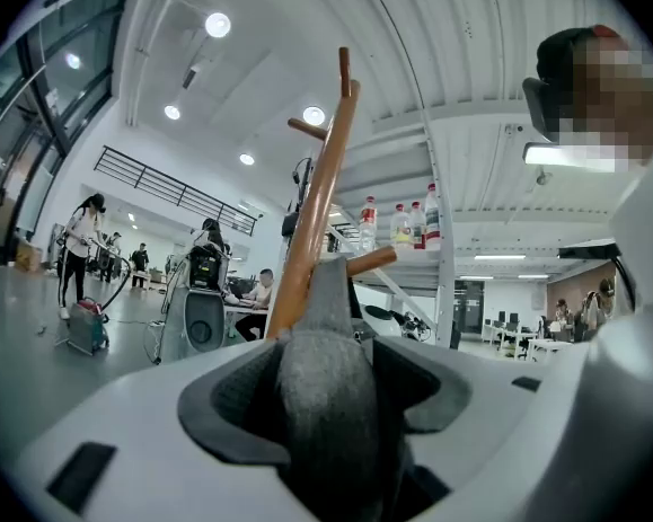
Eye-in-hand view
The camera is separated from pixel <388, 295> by 92 inches.
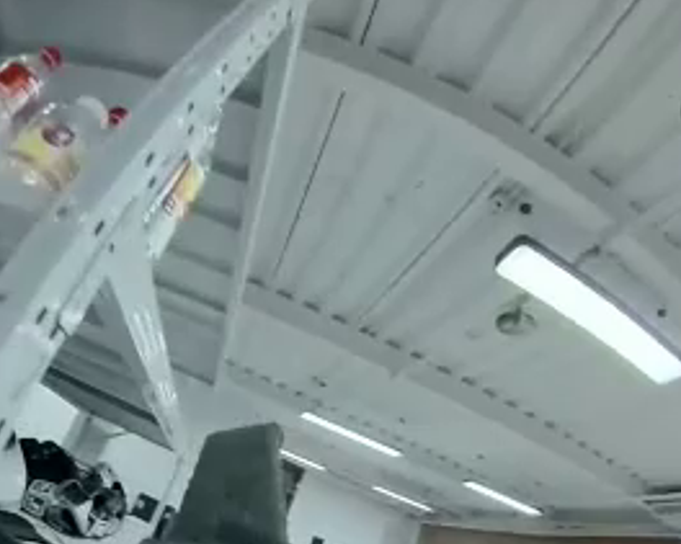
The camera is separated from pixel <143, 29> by 22 inches.
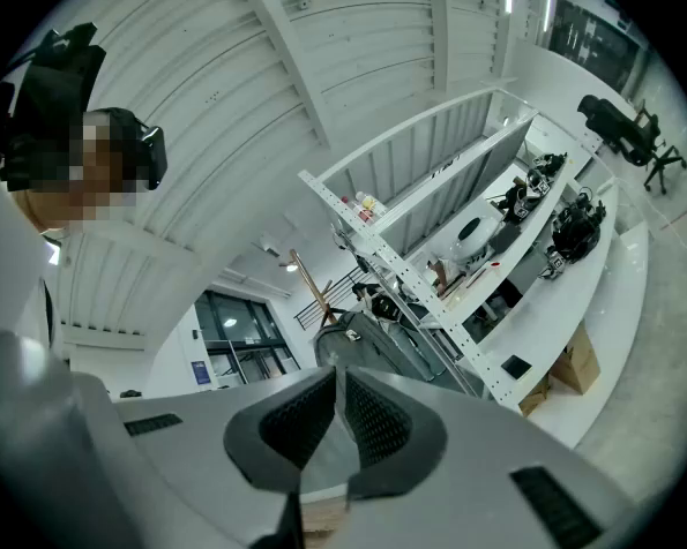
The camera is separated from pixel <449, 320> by 21 inches.
